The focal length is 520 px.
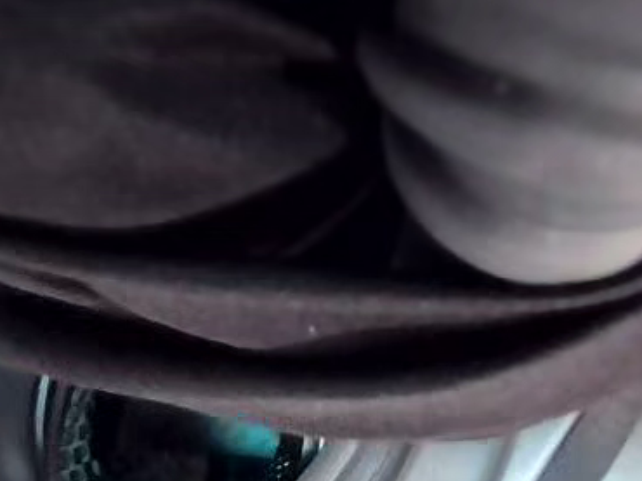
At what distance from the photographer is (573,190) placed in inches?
2.72

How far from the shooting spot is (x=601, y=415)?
0.154 meters

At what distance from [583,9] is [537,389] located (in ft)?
0.193

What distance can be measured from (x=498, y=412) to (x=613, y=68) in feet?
0.189

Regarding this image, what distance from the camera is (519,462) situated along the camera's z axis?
0.523 ft

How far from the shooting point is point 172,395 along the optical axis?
0.092m

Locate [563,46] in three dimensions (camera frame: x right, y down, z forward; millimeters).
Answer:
(27, -22, 59)

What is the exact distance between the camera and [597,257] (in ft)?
0.252

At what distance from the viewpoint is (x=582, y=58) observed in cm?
6.0

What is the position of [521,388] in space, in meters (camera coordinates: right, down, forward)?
(0.033, 0.025, 0.086)

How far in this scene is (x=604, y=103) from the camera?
63 mm

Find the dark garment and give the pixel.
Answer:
(115, 165)

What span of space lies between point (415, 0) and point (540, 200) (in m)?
0.030

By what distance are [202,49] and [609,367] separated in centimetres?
8.1

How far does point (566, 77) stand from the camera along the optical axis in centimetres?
6.2
